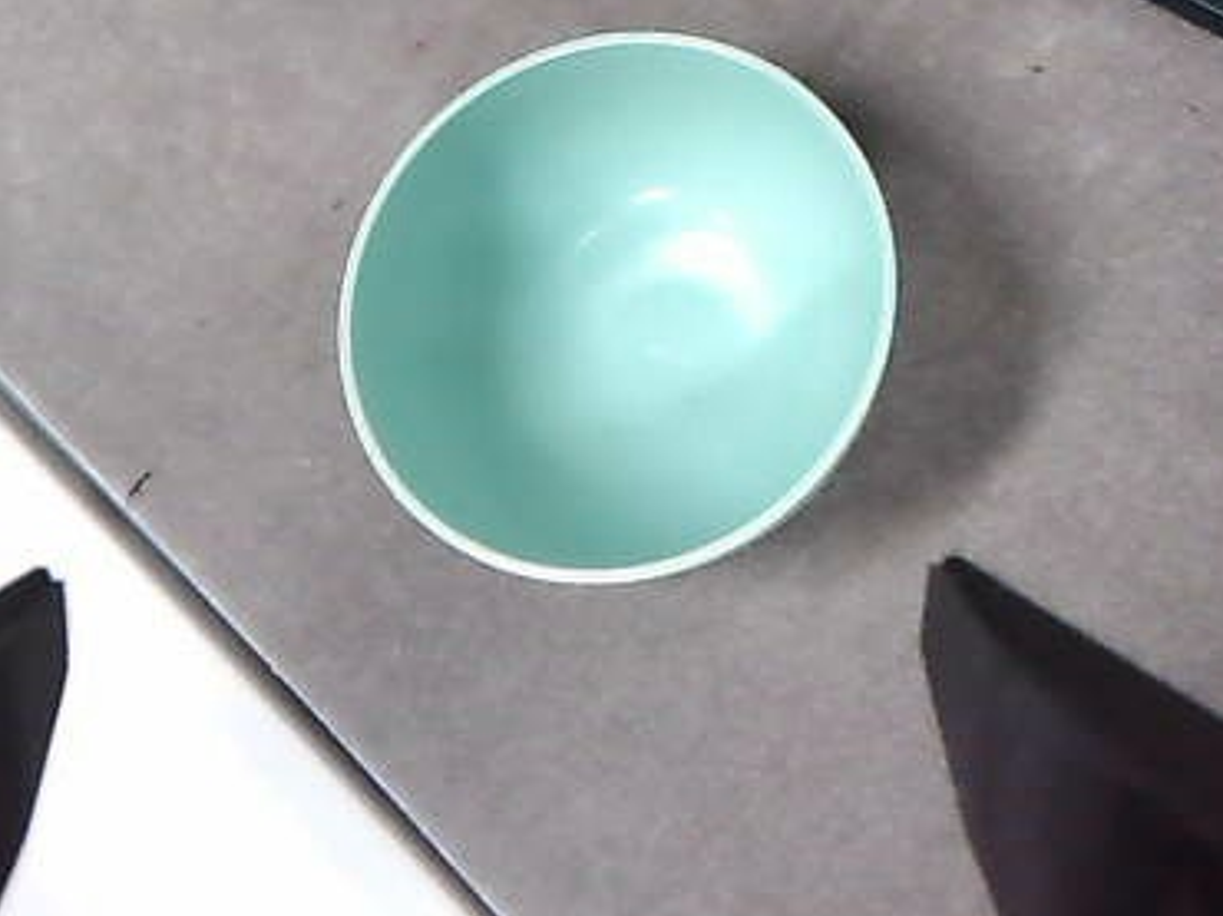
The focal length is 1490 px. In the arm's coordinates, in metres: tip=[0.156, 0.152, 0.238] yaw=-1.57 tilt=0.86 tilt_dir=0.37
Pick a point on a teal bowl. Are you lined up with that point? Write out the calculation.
Teal bowl: at (619, 305)
Going straight down, the gripper lands at: (897, 802)
Offset right in the image ≈ -0.053 m
Offset up in the image ≈ 0.112 m
Image right, in the arm's axes = (cos(yaw), sin(yaw)) = (cos(-1.57), sin(-1.57)) = (0.001, -1.000)
Image up, in the arm's axes = (-sin(yaw), cos(yaw)) = (1.000, 0.001)
Move = offset right × image right + offset up × image up = -0.053 × (0.001, -1.000) + 0.112 × (1.000, 0.001) = (0.112, 0.053) m
Goal = tip + move = (0.156, 0.152) + (0.112, 0.053) = (0.268, 0.205) m
Distance to move = √(0.112² + 0.053²) = 0.124 m
Lined up (within 0.02 m)? 0.124 ≥ 0.02, so no
